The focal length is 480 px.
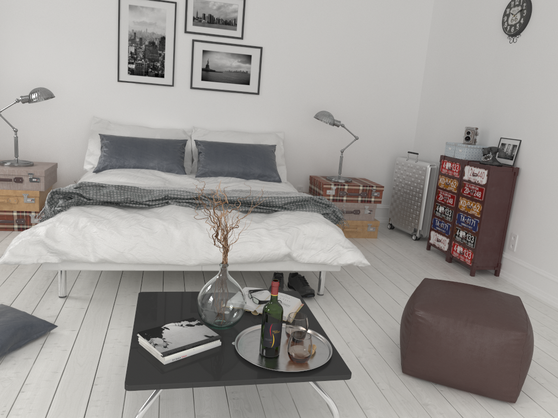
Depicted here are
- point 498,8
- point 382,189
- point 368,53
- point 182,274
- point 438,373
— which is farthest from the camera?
point 368,53

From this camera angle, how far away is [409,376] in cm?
241

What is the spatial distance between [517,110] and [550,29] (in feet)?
2.11

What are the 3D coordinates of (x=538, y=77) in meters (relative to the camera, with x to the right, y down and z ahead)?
(2.03, -1.03, 3.78)

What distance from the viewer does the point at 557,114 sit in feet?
11.7

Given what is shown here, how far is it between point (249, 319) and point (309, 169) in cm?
343

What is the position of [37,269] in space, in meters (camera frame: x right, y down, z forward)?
(-1.71, 0.43, 3.42)

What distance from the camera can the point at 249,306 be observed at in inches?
88.1

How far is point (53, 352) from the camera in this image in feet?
7.75

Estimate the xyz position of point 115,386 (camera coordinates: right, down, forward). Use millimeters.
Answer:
(-722, 784, 2129)

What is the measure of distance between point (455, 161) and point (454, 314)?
2.37m

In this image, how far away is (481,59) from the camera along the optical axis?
4.46 metres

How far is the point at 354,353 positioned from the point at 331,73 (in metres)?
3.48

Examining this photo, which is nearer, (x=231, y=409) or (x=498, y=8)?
(x=231, y=409)

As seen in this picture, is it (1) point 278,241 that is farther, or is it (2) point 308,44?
(2) point 308,44

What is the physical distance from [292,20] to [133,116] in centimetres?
192

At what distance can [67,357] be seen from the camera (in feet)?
7.63

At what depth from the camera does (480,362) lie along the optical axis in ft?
7.23

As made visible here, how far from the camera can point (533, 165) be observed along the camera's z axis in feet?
12.5

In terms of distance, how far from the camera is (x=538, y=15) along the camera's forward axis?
3.79 m

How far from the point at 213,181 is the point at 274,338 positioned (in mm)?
2758

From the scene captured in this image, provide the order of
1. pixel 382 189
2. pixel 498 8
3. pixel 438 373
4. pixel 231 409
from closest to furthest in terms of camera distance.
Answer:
pixel 231 409
pixel 438 373
pixel 498 8
pixel 382 189
